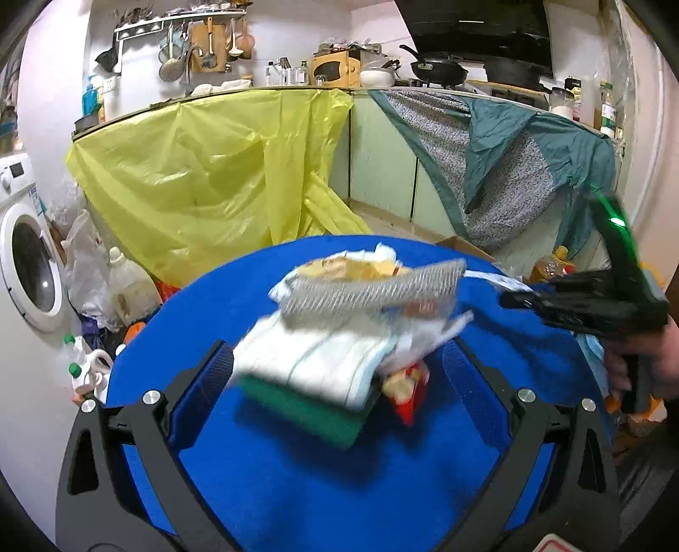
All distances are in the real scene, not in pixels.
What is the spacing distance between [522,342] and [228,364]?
0.29 m

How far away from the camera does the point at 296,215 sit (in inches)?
47.58

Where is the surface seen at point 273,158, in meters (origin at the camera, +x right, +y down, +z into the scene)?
(-0.266, -0.479, 1.011)

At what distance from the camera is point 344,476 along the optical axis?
140 mm

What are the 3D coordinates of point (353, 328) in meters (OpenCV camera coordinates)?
(0.010, 0.035, 0.157)

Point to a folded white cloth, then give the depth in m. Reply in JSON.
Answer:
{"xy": [314, 361], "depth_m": 0.132}

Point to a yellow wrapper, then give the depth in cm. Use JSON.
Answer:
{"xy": [352, 268], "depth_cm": 27.5}

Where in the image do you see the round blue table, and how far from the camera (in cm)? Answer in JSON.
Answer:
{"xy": [276, 488], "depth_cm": 13.0}

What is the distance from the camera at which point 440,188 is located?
1.05 metres

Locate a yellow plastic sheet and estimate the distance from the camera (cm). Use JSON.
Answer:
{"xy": [212, 170], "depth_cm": 90.5}

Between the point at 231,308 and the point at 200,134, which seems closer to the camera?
the point at 231,308

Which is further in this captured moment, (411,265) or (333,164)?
(333,164)

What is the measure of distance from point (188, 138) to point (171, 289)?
0.60 meters

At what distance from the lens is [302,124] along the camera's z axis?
1059mm

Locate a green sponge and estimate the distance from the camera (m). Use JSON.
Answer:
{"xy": [297, 408], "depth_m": 0.120}

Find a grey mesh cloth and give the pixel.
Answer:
(374, 289)

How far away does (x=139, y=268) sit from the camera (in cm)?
75.8

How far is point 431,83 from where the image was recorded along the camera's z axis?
3.559ft

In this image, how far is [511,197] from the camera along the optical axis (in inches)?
31.27

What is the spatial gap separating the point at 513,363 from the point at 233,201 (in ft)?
3.65

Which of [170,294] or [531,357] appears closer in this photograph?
[531,357]

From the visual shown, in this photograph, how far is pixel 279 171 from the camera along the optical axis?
104.9 cm

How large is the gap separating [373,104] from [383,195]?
50.1 cm
